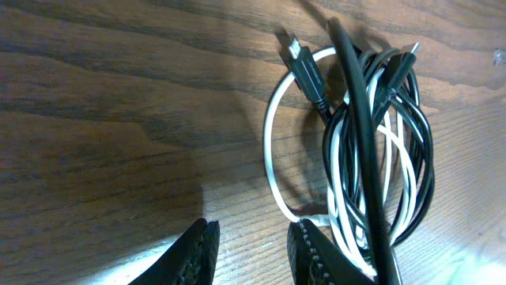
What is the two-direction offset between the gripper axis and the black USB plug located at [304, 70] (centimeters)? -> right 2.2 cm; up 5.2 cm
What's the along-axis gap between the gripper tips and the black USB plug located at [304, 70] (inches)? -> roughly 1.6 in
